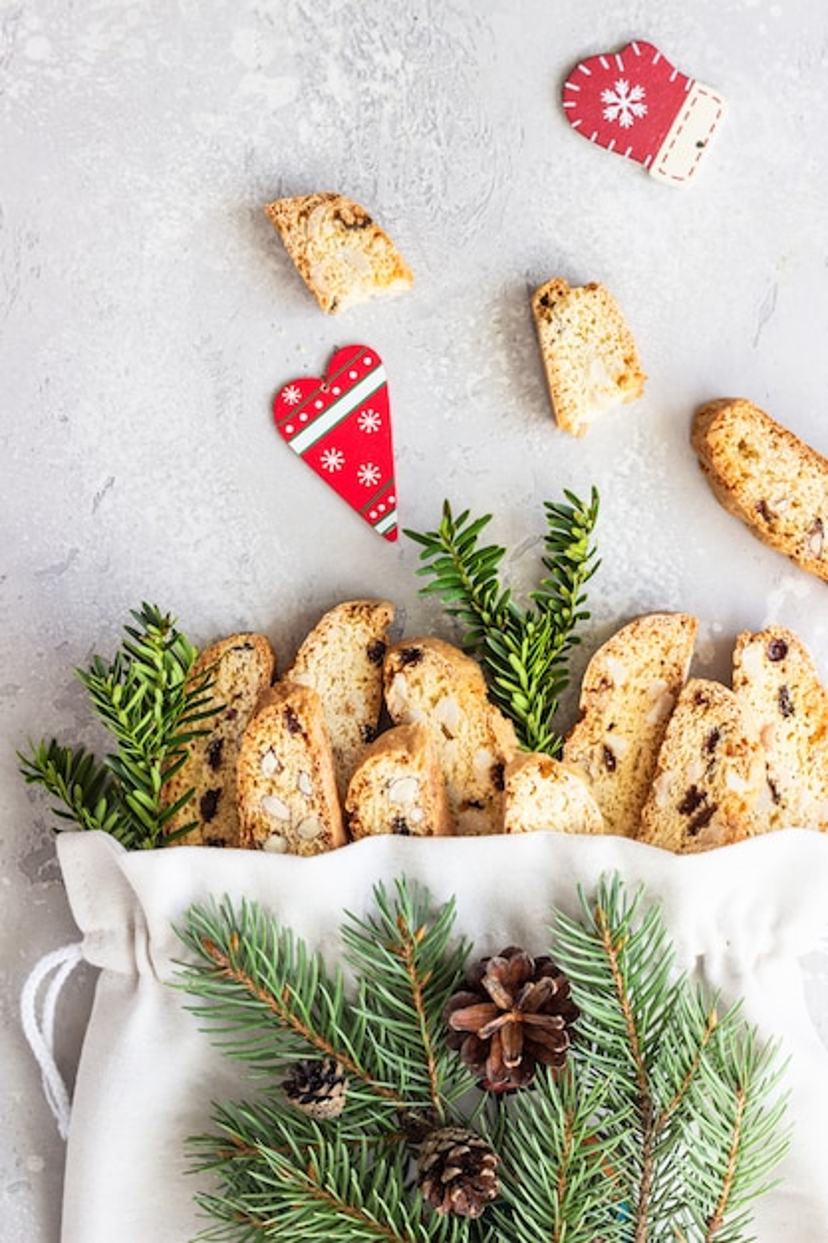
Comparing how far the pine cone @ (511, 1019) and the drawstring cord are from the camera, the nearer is the pine cone.
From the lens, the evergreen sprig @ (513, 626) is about 672 millimeters away.
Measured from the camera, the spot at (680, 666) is 678 millimeters away.
